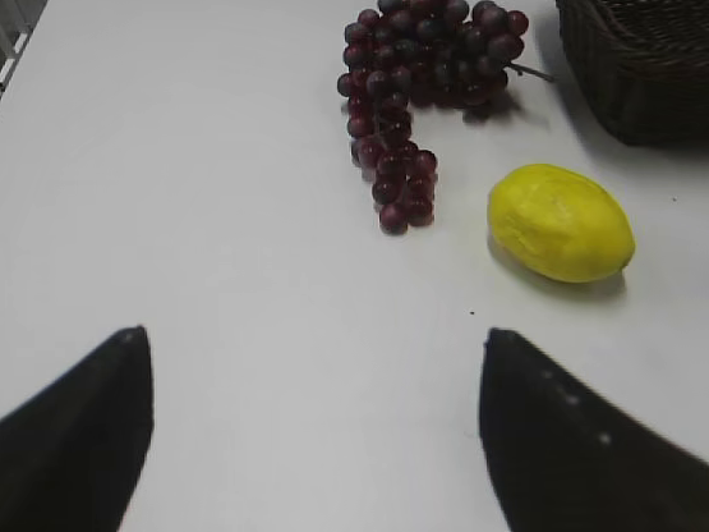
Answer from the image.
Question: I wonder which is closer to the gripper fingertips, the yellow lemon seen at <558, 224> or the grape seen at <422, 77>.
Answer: the yellow lemon

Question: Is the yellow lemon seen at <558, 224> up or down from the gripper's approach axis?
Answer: down

